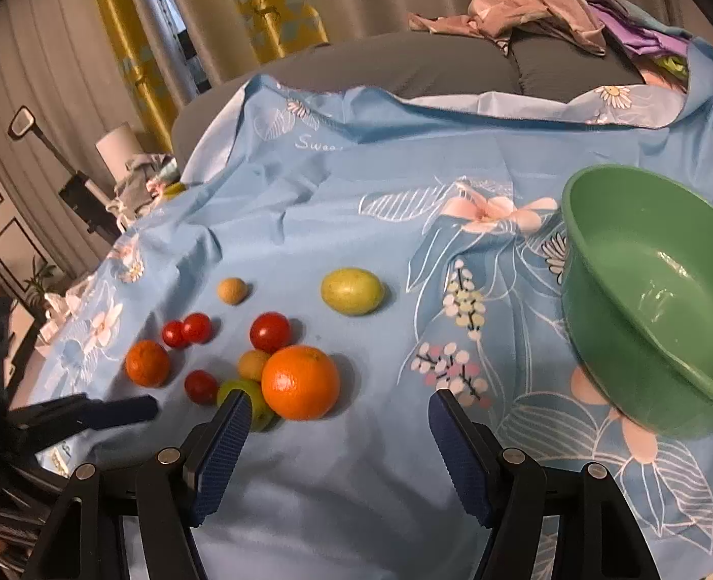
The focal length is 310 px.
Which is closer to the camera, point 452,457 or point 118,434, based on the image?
point 452,457

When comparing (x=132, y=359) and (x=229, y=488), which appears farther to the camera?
(x=132, y=359)

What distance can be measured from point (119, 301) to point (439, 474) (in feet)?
1.406

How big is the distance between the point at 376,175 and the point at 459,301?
0.261 m

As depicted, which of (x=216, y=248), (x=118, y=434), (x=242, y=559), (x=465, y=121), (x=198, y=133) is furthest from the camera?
(x=198, y=133)

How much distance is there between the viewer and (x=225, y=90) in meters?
0.558

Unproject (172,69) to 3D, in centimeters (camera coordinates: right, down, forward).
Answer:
(-61.4, -78.4, 74.0)

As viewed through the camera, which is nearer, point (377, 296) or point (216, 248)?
point (377, 296)

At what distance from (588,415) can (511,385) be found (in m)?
0.057

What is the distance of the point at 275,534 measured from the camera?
0.363ft

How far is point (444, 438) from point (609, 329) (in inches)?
3.72

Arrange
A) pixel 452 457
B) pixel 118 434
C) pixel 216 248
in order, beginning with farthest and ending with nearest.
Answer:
pixel 216 248
pixel 118 434
pixel 452 457

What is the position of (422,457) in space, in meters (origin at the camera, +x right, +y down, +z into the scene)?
(0.033, 0.081, 0.135)

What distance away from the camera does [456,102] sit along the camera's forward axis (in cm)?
43.0

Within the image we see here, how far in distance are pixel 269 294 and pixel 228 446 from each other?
0.203 meters

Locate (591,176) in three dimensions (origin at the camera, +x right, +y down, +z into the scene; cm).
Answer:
(16.7, -8.4, 16.5)

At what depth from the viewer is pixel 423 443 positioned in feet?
0.459

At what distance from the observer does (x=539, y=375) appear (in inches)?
6.30

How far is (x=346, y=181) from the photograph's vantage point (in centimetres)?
38.9

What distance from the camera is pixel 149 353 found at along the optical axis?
0.218 meters

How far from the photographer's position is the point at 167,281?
0.311 meters

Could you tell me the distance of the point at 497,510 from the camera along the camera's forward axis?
0.055 metres
